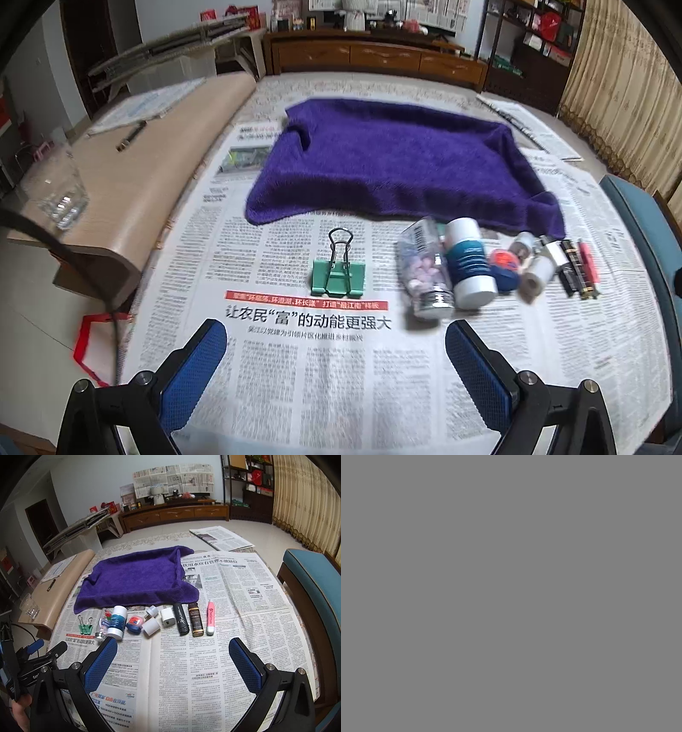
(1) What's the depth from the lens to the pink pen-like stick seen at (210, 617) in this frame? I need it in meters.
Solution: 0.263
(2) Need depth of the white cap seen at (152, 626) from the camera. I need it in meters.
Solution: 0.256
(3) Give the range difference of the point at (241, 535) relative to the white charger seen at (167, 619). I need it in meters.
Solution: 1.163
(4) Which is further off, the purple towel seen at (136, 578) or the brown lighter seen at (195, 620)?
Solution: purple towel
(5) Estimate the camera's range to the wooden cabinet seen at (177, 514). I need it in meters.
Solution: 1.753
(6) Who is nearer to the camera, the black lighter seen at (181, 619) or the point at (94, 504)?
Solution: black lighter seen at (181, 619)
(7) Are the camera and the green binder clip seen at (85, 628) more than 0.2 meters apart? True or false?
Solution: True.
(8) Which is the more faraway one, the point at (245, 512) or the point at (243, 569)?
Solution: point at (245, 512)
